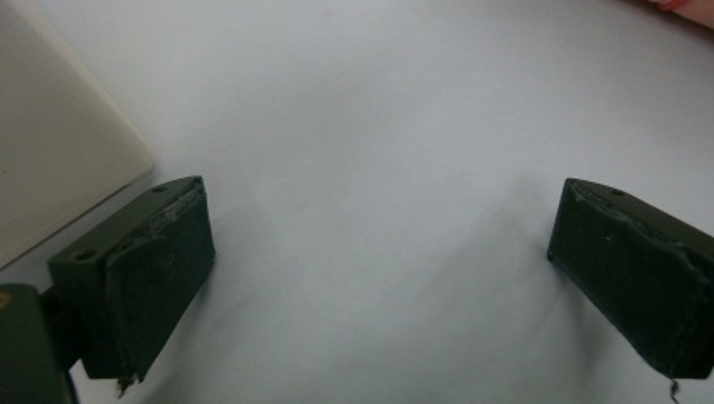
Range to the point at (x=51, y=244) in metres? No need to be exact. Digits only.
0.10
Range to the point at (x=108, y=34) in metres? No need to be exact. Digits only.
0.13
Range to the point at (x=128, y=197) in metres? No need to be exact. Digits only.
0.10
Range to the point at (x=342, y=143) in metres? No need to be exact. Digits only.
0.11
